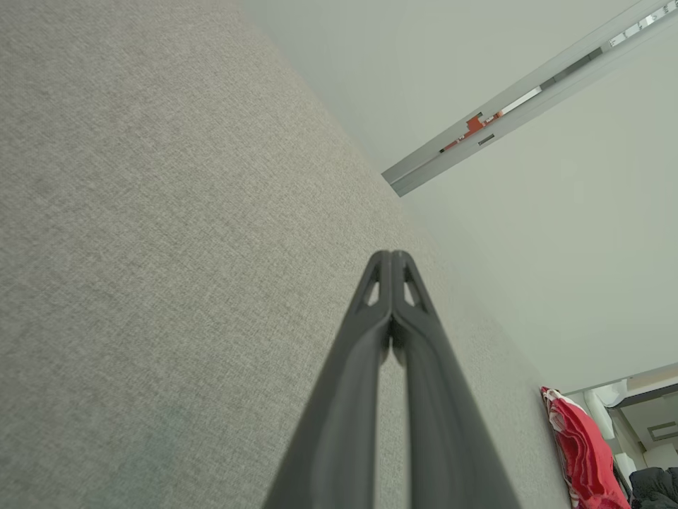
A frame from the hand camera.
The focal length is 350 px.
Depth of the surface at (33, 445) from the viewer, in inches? Roughly 5.2 inches from the viewpoint.
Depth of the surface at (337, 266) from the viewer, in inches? Roughly 11.2 inches from the viewpoint.
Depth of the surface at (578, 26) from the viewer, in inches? Roughly 21.0 inches from the viewpoint.
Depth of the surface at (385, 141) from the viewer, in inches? Roughly 29.5 inches from the viewpoint.
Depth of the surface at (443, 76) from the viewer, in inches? Roughly 25.2 inches from the viewpoint.
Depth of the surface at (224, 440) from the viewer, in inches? Roughly 6.9 inches from the viewpoint.
